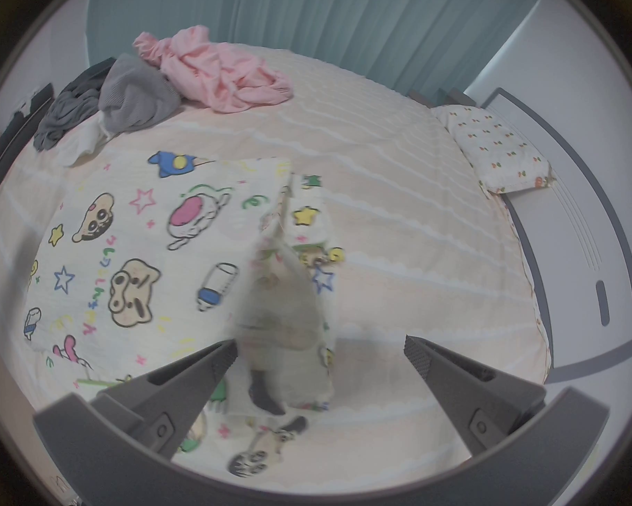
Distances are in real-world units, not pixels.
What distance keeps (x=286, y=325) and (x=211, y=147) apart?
236 millimetres

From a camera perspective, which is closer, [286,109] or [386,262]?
[386,262]

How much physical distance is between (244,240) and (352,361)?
139 millimetres

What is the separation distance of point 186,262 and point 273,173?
11.1 cm

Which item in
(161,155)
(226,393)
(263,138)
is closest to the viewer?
(226,393)

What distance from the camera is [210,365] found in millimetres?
64

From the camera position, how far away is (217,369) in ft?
0.23

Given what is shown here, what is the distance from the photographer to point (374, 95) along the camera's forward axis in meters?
0.53

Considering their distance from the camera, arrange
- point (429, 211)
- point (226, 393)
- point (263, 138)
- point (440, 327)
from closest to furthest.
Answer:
1. point (226, 393)
2. point (440, 327)
3. point (263, 138)
4. point (429, 211)

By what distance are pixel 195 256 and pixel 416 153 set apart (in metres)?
0.48

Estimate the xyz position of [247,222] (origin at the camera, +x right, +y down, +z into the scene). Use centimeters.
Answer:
(-5.3, -2.3, 13.3)

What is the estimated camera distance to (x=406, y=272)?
20.4cm

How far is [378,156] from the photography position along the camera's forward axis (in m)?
0.29

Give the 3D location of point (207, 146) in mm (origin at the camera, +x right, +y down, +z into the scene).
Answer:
(-145, -141, 194)

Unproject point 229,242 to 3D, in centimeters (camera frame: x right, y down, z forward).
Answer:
(-6.4, -0.8, 12.5)

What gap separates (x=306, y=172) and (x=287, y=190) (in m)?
0.08

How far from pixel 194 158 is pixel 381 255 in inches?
8.64

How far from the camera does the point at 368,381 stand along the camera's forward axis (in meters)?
0.14

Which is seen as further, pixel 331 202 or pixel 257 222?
pixel 331 202

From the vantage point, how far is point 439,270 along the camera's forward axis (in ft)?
0.74

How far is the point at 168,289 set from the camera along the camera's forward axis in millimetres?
103

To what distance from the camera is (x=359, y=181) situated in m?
0.24

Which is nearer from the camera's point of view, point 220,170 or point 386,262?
point 220,170
